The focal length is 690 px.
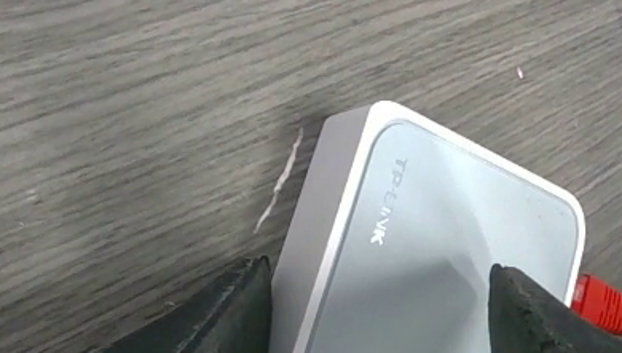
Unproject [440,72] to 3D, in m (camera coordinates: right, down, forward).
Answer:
(0.035, -0.027, 0.181)

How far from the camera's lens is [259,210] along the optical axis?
155 millimetres

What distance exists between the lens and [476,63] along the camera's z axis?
0.616ft

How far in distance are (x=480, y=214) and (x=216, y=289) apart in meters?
0.062

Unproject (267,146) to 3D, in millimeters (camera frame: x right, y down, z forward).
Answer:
(-9, -7, 156)

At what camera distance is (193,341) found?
0.324 feet

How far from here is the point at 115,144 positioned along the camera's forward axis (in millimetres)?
140

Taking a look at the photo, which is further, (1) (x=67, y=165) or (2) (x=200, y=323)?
(1) (x=67, y=165)

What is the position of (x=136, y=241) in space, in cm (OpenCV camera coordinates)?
(-3.4, 1.3, 14.2)

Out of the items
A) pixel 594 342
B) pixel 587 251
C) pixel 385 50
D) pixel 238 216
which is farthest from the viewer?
pixel 587 251

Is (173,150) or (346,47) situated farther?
(346,47)

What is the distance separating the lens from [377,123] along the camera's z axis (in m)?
0.142

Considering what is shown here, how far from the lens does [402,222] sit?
0.470 ft

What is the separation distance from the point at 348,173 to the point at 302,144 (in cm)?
2.4

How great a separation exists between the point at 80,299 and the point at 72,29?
51mm

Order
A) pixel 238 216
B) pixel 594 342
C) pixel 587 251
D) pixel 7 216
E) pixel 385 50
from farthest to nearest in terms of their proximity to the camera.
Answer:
1. pixel 587 251
2. pixel 385 50
3. pixel 238 216
4. pixel 7 216
5. pixel 594 342

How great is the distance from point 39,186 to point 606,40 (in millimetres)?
174

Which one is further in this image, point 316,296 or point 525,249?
point 525,249

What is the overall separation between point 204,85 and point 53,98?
30 mm

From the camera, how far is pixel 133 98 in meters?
0.142

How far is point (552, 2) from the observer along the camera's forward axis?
0.203 m

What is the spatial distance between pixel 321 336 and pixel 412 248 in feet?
0.088

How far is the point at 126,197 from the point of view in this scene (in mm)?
141
